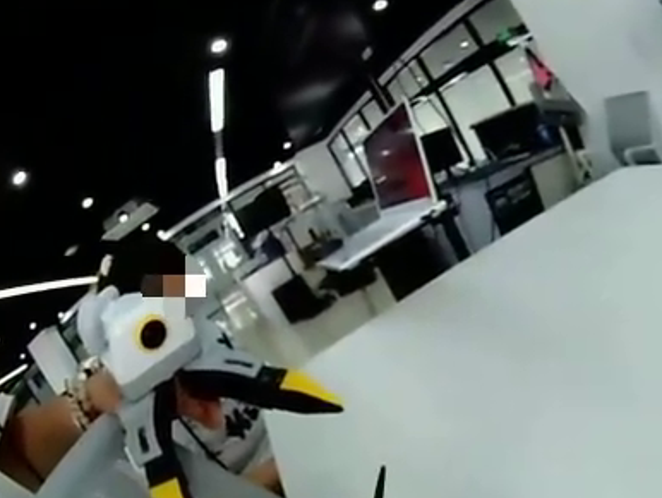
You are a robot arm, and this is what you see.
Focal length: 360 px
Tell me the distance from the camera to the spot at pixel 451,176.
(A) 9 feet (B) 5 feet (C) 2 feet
A
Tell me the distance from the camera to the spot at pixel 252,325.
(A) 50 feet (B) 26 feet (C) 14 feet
C
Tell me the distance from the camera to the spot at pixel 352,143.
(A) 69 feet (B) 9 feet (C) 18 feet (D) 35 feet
C
